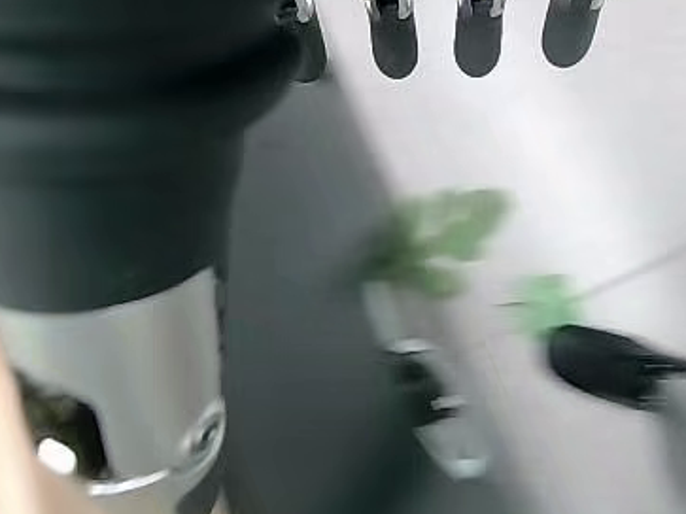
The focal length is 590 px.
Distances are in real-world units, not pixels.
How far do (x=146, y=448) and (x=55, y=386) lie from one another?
15mm

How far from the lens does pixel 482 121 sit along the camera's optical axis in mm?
676

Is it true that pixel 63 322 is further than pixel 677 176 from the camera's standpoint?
No

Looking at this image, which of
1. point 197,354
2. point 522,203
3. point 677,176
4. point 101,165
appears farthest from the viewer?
point 522,203

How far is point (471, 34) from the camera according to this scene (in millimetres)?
178

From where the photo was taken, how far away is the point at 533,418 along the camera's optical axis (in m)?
0.63

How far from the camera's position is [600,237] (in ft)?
1.98

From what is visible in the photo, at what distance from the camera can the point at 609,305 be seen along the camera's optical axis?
1.951 feet

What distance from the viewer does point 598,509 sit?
59.3 centimetres

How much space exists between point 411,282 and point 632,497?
1.012 feet

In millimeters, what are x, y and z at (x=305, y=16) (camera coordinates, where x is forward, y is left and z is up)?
(160, 10, 66)

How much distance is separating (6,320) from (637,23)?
67.7cm

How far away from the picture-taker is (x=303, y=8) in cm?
15.4

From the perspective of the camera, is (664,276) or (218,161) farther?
(664,276)

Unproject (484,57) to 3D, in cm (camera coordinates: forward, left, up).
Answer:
(18.8, -4.6, 6.5)

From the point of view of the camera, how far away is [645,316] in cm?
57.8

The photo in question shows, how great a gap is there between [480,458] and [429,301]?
17.7 cm

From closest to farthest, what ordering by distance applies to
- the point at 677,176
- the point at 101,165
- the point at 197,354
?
1. the point at 101,165
2. the point at 197,354
3. the point at 677,176

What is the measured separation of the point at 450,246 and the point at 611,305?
0.610 ft

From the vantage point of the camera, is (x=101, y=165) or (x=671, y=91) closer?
(x=101, y=165)

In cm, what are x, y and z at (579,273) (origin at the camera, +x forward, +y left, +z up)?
(61.1, -24.9, -1.7)

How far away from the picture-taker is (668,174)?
1.877ft

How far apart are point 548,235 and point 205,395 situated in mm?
597
